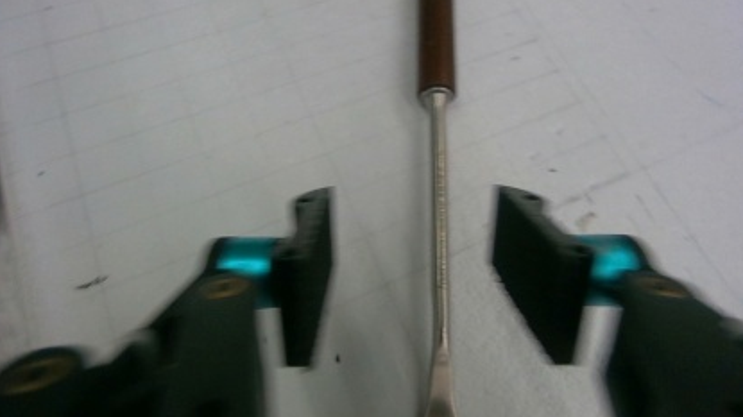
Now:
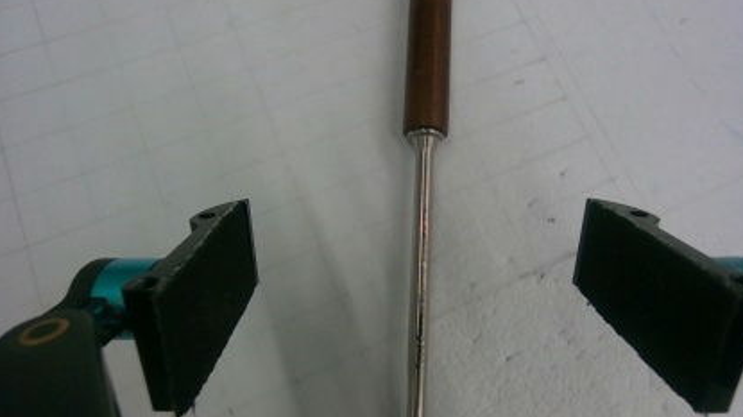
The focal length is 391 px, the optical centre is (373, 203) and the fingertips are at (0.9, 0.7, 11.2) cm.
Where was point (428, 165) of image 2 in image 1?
[441, 121]
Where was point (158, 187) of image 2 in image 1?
[201, 144]
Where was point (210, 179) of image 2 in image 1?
[246, 138]
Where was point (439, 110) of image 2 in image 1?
[449, 72]
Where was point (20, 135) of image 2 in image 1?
[80, 103]
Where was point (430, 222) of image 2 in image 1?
[445, 172]
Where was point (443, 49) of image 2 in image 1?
[449, 25]
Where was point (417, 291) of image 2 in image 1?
[436, 231]
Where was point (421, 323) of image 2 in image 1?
[441, 259]
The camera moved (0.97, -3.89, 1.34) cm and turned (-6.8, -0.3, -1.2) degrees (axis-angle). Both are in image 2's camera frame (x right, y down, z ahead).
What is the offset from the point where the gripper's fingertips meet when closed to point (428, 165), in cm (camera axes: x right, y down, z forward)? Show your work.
Match in image 1: (441, 121)
Lens distortion: small
Corrected for the turn = (441, 121) rotated by (6.8, 0.3, 1.2) degrees = (448, 73)
Shift in y = 73 - 165 = -92 px
Pixels from centre = 73 - 203 = -130 px
Depth = (focal length * move down - pixels from centre * move ahead) / shift = (391 * (-3.89) - (-130) * 1.34) / (-92) = (-1520.99 - (-174.2)) / (-92) = -1346.79 / (-92) = 14.6 cm
Right of the camera = (x - centre x) * depth / focal length = (428 - 373) * 14.6 / 391 = 2.1 cm
Down from the camera = (y - centre y) * depth / focal length = (165 - 203) * 14.6 / 391 = -1.4 cm
Offset = (right, down, depth) - fingertips = (2.1, -1.4, 14.6) - (0.9, 0.7, 11.2) = (1.2, -2.1, 3.4) cm
Between the fingers? no
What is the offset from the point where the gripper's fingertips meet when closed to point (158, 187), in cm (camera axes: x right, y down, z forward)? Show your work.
Match in image 1: (201, 144)
Lens distortion: small
Corrected for the turn = (201, 144) rotated by (6.8, 0.3, 1.2) degrees = (201, 92)
Shift in y = 92 - 187 = -95 px
Pixels from centre = 92 - 203 = -111 px
Depth = (focal length * move down - pixels from centre * move ahead) / shift = (391 * (-3.89) - (-111) * 1.34) / (-95) = (-1520.99 - (-148.74)) / (-95) = -1372.25 / (-95) = 14.4 cm
Right of the camera = (x - centre x) * depth / focal length = (158 - 373) * 14.4 / 391 = -7.9 cm
Down from the camera = (y - centre y) * depth / focal length = (187 - 203) * 14.4 / 391 = -0.6 cm
Offset = (right, down, depth) - fingertips = (-7.9, -0.6, 14.4) - (0.9, 0.7, 11.2) = (-8.8, -1.3, 3.2) cm
Between the fingers? no
